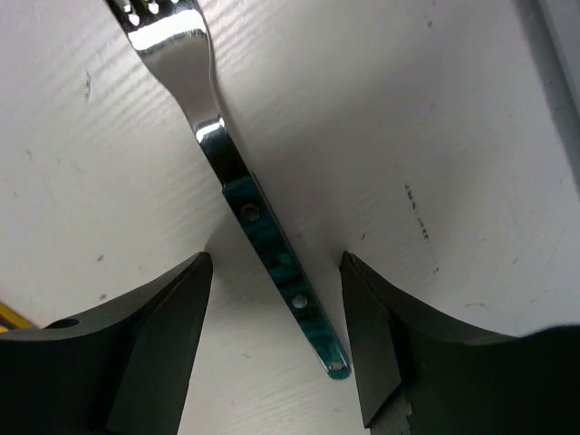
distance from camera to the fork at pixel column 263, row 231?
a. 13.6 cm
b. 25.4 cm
a. 13.6 cm
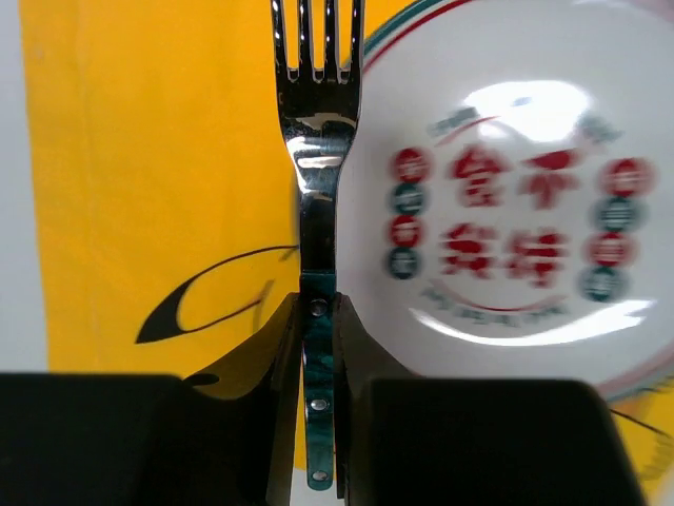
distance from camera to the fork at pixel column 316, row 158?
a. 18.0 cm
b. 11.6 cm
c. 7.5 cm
b. 11.6 cm
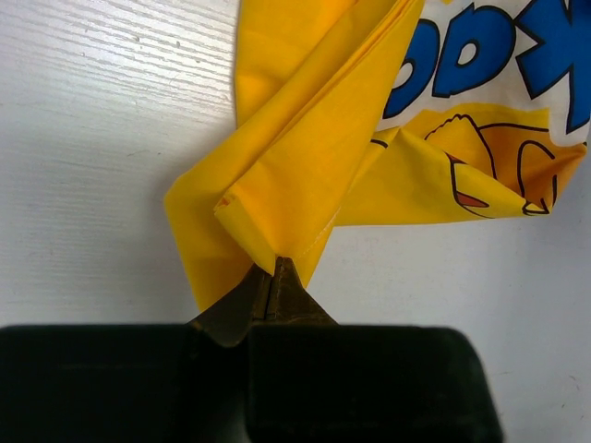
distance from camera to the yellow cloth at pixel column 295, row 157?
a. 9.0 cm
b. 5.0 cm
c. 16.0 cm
c. 16.0 cm
